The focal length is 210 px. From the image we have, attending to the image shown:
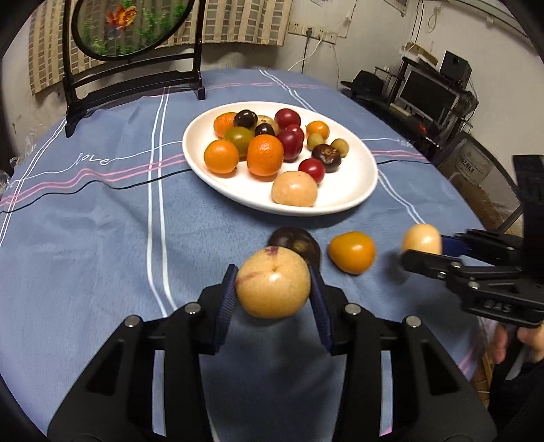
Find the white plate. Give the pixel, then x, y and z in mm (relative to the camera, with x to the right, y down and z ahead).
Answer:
(360, 190), at (102, -29, 223)

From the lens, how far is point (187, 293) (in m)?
0.140

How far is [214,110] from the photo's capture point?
0.281 m

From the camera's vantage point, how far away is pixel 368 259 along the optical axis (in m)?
0.160

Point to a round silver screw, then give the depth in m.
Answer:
(352, 308), 0.076 m

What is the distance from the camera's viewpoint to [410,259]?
13.6 centimetres

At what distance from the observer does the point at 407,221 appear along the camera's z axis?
233 mm

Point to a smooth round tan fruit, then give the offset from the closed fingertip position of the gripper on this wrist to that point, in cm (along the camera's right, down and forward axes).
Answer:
(273, 286), offset (0.1, -0.1, -3.4)

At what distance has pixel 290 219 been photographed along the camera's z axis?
208mm

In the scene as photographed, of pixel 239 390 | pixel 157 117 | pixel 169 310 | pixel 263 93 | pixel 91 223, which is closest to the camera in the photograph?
pixel 239 390

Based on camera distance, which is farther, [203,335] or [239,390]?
[239,390]

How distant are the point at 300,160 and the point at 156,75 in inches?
16.66

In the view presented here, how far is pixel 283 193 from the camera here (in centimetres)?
19.3

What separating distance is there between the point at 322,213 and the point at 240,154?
4.85 inches

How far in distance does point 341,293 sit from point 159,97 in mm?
540

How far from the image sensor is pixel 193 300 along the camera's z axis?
0.138 metres

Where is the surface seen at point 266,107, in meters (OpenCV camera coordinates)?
(-0.009, -0.187, 0.328)

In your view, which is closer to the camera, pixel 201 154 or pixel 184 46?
pixel 201 154

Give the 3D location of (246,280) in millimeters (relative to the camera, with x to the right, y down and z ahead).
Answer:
(-13, 32, 101)

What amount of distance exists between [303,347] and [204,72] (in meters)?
0.726
